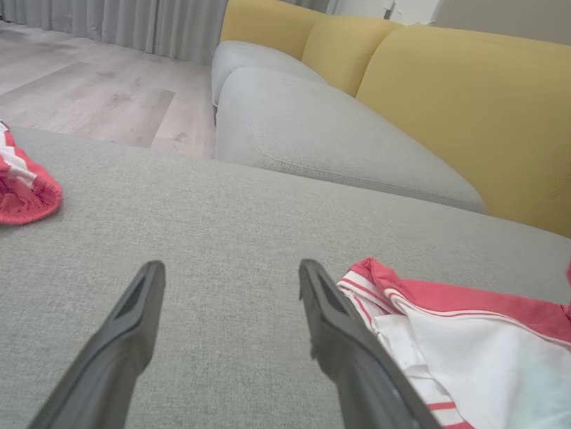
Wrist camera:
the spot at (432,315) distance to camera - 25.4 centimetres.
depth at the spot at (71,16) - 307.0 centimetres.
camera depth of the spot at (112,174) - 33.8 centimetres.
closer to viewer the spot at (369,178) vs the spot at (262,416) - The spot at (262,416).
